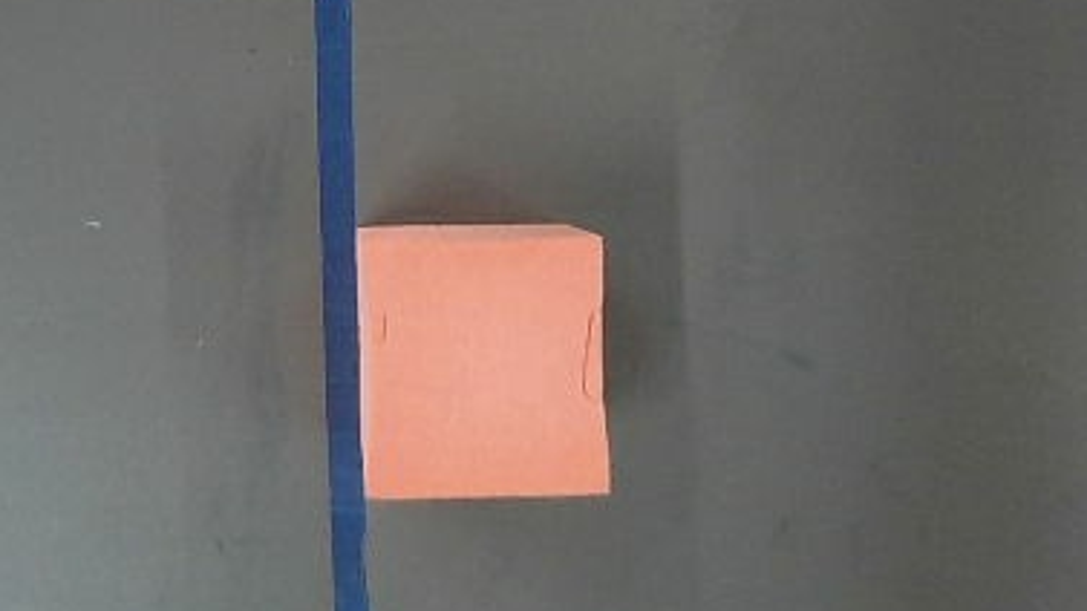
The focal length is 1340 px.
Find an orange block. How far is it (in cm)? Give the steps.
Position in the image: (477, 312)
Endpoints: (481, 227), (487, 498)
Span in pixels = √((487 − 481)² + (498 − 227)²) = 271 px
Physical span ≈ 6.5 cm
Depth = focal length × physical span / span in pixels = 1340 × 6.5 / 271 = 32.1 cm
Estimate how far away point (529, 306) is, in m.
0.321
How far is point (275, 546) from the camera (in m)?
0.378
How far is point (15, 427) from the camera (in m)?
0.373
